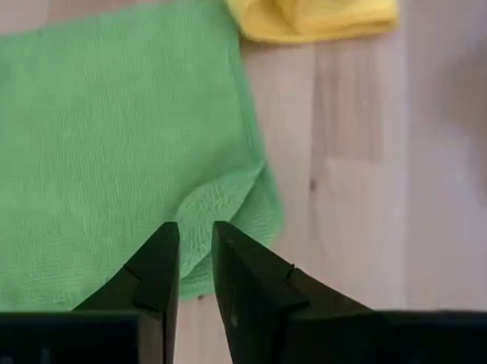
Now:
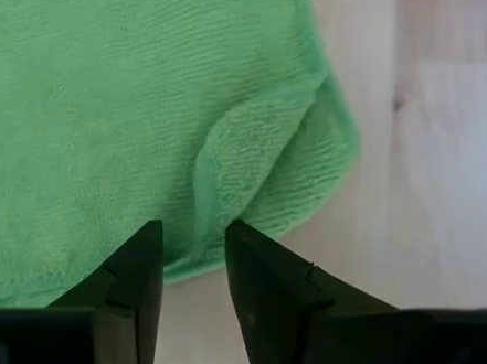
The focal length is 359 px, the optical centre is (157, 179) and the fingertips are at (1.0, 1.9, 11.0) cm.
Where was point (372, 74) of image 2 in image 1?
[296, 165]
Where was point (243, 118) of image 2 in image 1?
[204, 195]
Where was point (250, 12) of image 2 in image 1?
[213, 125]
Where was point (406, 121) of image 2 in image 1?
[319, 199]
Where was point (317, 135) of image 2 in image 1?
[256, 208]
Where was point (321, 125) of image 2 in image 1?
[259, 201]
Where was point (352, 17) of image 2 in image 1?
[283, 124]
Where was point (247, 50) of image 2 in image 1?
[210, 149]
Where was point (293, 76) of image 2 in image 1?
[240, 167]
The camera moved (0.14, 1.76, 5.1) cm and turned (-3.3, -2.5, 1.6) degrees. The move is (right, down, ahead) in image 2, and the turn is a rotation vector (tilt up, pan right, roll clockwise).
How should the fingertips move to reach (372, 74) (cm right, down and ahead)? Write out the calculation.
In image 1: (296, 165)
Lens distortion: small
With the camera's turn undone = (296, 165) rotated by (3.3, 2.5, -1.6) degrees = (314, 140)
Disparity in y = 140 − 74 = 66 px
Pixels from centre = 140 − 179 = -39 px
Depth = (focal length × move down − pixels from centre × move ahead) ÷ disparity = (359 × 1.76 − (-39) × 5.1) ÷ 66 = (631.84 − (-198.9)) ÷ 66 = 830.74 ÷ 66 = 12.6 cm
Right of the camera = (x − centre x) × depth ÷ focal length = (372 − 157) × 12.6 ÷ 359 = 7.5 cm
Down from the camera = (y − centre y) × depth ÷ focal length = (74 − 179) × 12.6 ÷ 359 = -3.7 cm
From the fingertips = (right, down, depth) − fingertips = (7.5, -3.7, 12.6) − (1.0, 1.9, 11.0) = (6.5, -5.6, 1.6) cm
Between the fingers? no
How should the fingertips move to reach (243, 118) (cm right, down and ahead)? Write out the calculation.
In image 1: (204, 195)
Lens distortion: small
With the camera's turn undone = (204, 195) rotated by (3.3, 2.5, -1.6) degrees = (220, 173)
Disparity in y = 173 − 118 = 55 px
Pixels from centre = 173 − 179 = -6 px
Depth = (focal length × move down − pixels from centre × move ahead) ÷ disparity = (359 × 1.76 − (-6) × 5.1) ÷ 55 = (631.84 − (-30.6)) ÷ 55 = 662.44 ÷ 55 = 12.0 cm
Right of the camera = (x − centre x) × depth ÷ focal length = (243 − 157) × 12.0 ÷ 359 = 2.9 cm
Down from the camera = (y − centre y) × depth ÷ focal length = (118 − 179) × 12.0 ÷ 359 = -2.0 cm
From the fingertips = (right, down, depth) − fingertips = (2.9, -2.0, 12.0) − (1.0, 1.9, 11.0) = (1.9, -3.9, 1.0) cm
Between the fingers? no
